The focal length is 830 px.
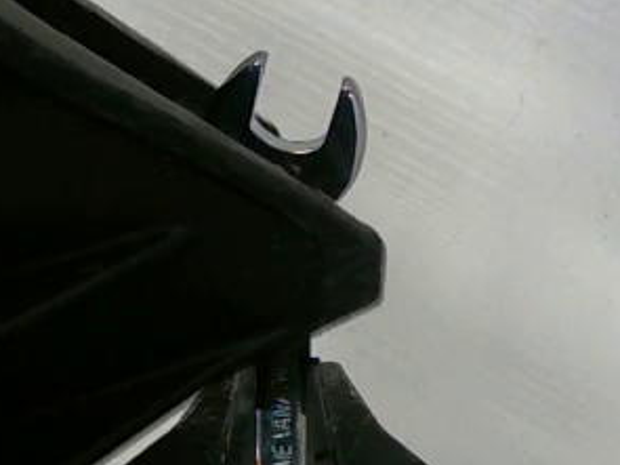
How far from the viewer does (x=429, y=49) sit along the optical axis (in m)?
0.257

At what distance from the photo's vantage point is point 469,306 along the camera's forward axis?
0.264 m

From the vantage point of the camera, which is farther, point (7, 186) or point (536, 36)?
point (536, 36)

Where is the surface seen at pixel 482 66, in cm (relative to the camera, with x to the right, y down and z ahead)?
(5.2, -5.0, 25.4)

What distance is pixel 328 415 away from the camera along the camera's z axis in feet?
0.362

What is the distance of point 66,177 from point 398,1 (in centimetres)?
18.9

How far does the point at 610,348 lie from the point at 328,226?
17.4cm

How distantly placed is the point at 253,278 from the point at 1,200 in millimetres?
35

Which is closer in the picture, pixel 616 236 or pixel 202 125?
pixel 202 125

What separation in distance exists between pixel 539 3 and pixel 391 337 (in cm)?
11.2

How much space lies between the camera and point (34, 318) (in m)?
0.094

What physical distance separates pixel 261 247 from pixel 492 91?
0.166 meters

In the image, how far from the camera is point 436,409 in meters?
0.271

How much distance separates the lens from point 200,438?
0.102 metres

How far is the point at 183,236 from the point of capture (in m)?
0.100

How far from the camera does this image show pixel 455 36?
25.4 cm

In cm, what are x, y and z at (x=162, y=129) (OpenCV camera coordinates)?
(-1.6, -1.1, 9.0)

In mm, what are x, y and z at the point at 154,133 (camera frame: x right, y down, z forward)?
(-17, -11, 90)

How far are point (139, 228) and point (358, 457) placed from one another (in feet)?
0.120

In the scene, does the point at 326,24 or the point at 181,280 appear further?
the point at 326,24

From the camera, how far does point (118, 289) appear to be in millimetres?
99
